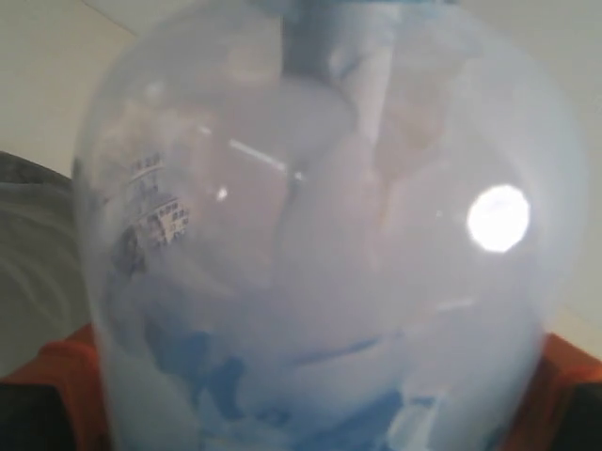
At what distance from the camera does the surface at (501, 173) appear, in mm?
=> 370
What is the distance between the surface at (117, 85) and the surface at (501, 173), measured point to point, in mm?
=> 321
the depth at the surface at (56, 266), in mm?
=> 249
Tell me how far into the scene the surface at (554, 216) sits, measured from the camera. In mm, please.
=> 391
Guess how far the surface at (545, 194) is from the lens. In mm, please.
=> 388
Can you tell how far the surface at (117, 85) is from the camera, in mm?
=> 388
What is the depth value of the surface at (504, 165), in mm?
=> 373
